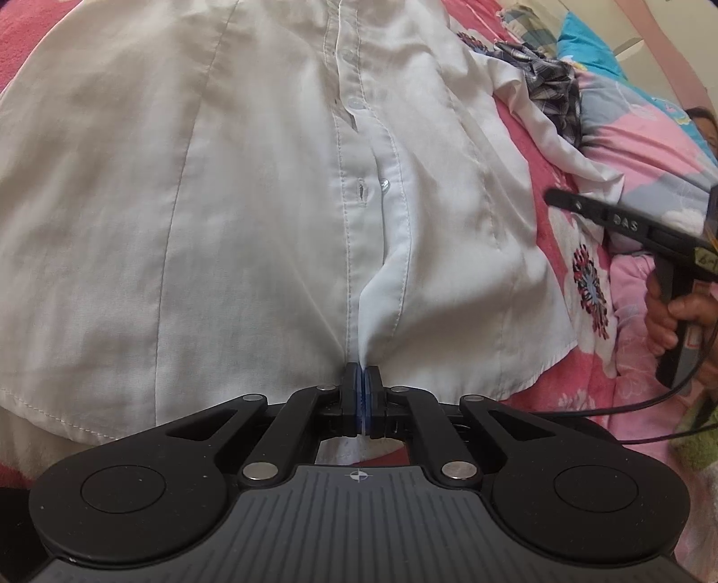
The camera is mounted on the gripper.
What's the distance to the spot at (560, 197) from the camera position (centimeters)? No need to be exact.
22 cm
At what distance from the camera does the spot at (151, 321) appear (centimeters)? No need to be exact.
11 cm
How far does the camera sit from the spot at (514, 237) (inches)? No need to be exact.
10 in
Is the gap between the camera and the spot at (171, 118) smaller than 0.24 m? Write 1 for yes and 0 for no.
1
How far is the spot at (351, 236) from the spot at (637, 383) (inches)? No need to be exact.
15 in
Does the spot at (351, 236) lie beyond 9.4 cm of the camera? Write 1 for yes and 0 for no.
1
